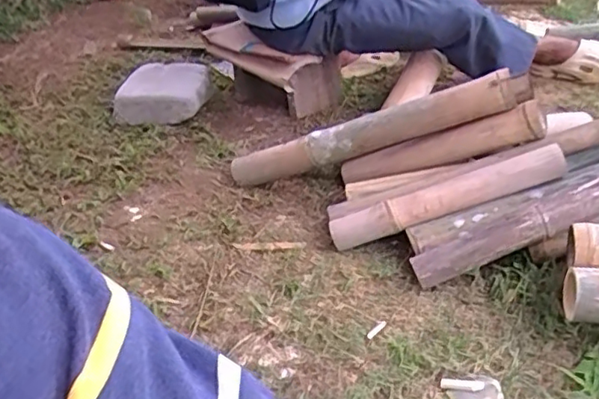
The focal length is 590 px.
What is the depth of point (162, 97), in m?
1.507
